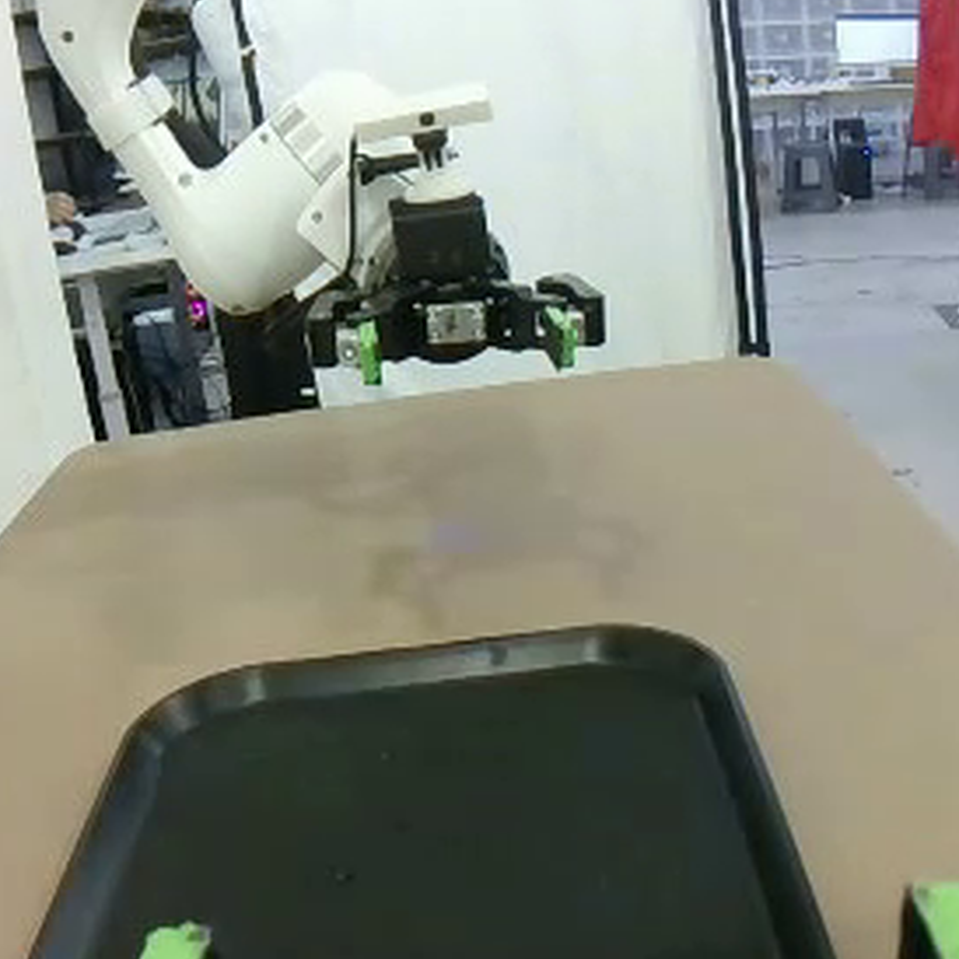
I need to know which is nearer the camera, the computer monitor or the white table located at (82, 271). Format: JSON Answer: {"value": "white table"}
